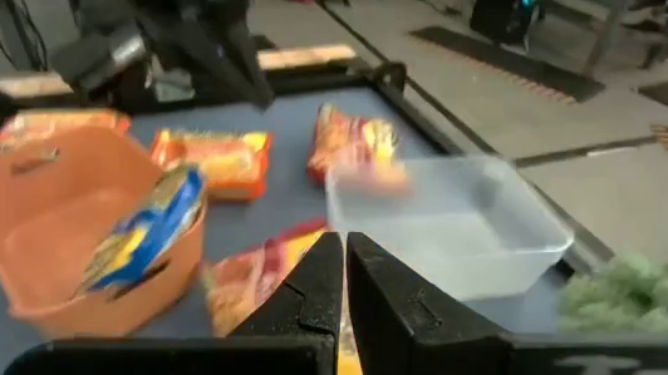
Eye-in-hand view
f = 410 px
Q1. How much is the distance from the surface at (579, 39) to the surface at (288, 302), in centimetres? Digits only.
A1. 382

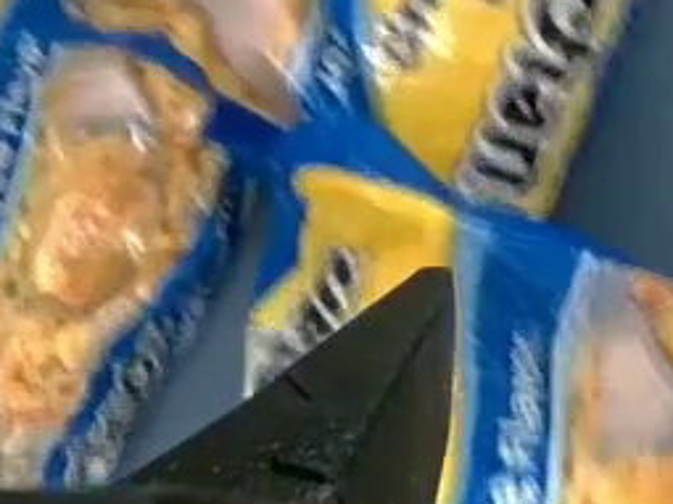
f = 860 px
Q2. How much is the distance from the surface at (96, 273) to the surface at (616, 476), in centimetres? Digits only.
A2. 12

